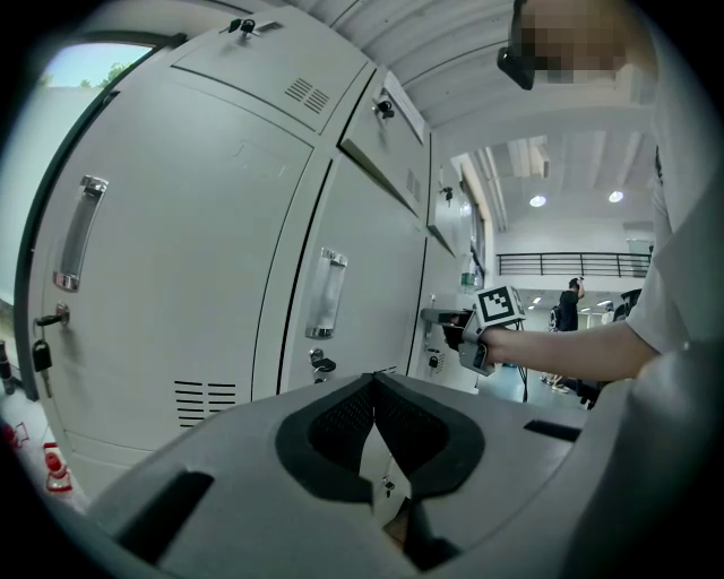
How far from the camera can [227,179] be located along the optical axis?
13.0cm

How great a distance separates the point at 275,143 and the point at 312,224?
11.9 centimetres

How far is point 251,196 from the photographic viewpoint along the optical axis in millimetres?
152

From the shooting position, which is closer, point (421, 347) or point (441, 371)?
point (421, 347)

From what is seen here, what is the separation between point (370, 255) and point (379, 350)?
16.5 cm

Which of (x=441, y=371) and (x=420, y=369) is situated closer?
(x=420, y=369)

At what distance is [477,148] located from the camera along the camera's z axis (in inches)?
42.77

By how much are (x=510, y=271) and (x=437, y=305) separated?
6.366 meters

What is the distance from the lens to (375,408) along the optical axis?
94mm

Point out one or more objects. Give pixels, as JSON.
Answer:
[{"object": "distant person", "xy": [571, 300]}, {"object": "balcony railing", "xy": [567, 264]}]

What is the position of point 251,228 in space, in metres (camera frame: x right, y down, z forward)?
(-0.121, -0.065, 0.156)

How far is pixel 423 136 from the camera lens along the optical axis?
42.3cm

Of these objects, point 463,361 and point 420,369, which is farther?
point 420,369

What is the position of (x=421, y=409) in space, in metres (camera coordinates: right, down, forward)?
(0.024, 0.052, 0.064)

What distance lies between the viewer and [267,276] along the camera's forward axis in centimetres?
17.2

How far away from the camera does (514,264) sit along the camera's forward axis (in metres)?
4.679

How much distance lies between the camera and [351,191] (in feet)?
0.759

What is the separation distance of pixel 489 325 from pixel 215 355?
1.248 feet
